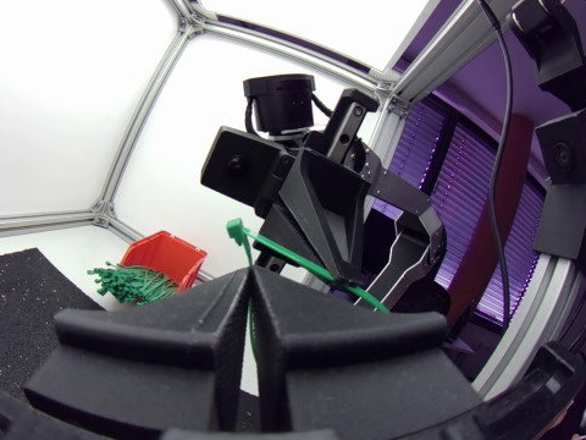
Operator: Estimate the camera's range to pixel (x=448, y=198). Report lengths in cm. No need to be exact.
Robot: Approximately 249 cm.
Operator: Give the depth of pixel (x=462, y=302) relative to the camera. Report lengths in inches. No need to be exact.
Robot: The depth is 72 in.
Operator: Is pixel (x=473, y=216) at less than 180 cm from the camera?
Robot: no
